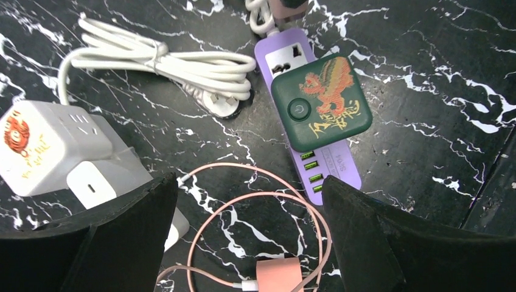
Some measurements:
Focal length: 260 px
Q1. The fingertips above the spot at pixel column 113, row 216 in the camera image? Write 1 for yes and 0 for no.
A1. 1

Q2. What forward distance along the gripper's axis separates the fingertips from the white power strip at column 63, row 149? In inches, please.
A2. roughly 1.5 in

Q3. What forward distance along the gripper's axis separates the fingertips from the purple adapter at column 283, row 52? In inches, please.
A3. roughly 5.3 in

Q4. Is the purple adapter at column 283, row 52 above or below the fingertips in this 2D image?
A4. above

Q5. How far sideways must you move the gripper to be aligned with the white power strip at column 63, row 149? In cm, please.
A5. 13.6 cm to the left

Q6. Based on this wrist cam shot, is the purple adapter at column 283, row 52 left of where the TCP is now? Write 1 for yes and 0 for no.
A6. 0

